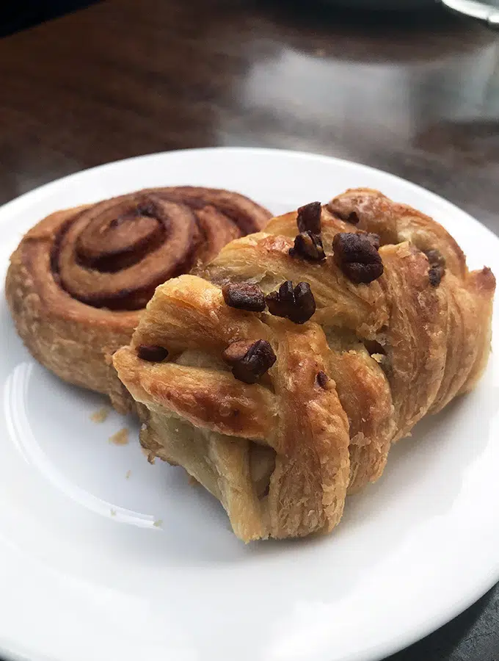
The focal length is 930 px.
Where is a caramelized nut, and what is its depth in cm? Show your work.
Position in the image: (357, 257)
Opposite edges: (337, 234), (376, 279)
Apparent span = sqrt((376 - 337)^2 + (279 - 234)^2) = 60 px
Real span: about 1.4 cm
Distance = focal length * real span / apparent span = 930 * 1.4 / 60 = 21.7 cm
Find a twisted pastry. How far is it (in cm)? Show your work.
Position in the image: (114, 272)
Opposite edges: (23, 341), (226, 191)
Apparent span = sqrt((226 - 23)^2 + (341 - 191)^2) = 252 px
Real span: about 7.6 cm
Distance = focal length * real span / apparent span = 930 * 7.6 / 252 = 28.0 cm
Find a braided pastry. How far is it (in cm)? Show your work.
Position in the image: (307, 357)
Opposite edges: (161, 457), (460, 251)
Apparent span = sqrt((460 - 161)^2 + (457 - 251)^2) = 363 px
Real span: about 8.6 cm
Distance = focal length * real span / apparent span = 930 * 8.6 / 363 = 22.0 cm
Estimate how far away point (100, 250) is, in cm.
28.4
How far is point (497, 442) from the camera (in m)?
0.234
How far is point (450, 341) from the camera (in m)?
0.231
